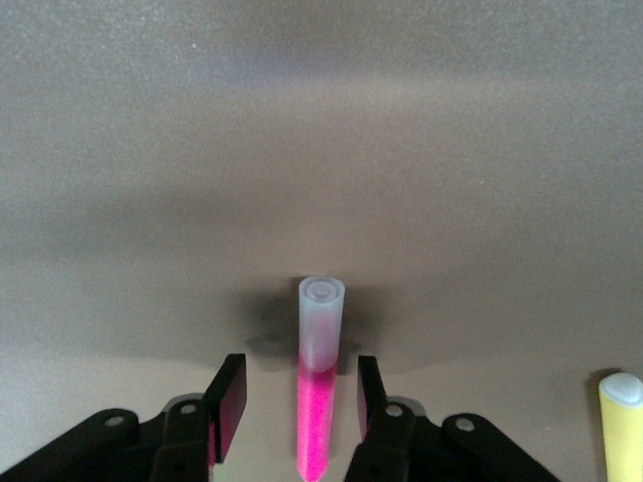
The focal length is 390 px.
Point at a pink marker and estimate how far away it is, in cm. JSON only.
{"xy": [317, 412], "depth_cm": 16.2}
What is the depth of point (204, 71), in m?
0.100
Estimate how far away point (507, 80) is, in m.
0.099
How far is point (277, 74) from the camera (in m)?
0.100
